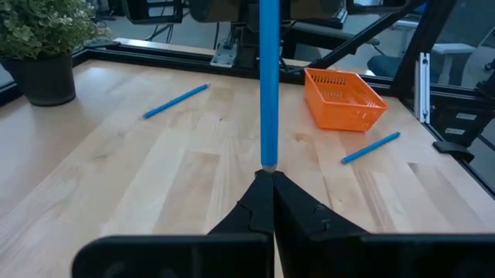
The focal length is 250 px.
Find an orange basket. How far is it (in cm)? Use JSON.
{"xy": [354, 108], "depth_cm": 40.5}
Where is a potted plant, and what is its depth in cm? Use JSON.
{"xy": [47, 26], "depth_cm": 31.0}
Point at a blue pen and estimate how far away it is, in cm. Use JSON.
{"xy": [394, 135], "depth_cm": 43.2}
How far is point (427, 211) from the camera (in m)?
0.303
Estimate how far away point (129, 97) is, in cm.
44.6
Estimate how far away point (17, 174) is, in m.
0.282
